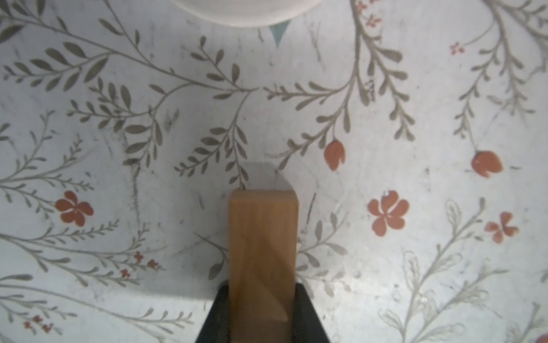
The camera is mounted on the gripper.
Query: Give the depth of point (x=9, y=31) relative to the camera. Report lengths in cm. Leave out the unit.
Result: 7.4
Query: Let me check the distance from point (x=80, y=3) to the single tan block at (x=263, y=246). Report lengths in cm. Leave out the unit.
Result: 10.1
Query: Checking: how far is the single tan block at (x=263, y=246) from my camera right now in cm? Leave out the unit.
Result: 8.0
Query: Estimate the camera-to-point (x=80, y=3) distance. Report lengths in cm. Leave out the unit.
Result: 7.3
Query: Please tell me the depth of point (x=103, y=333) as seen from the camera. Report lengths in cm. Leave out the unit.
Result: 10.0
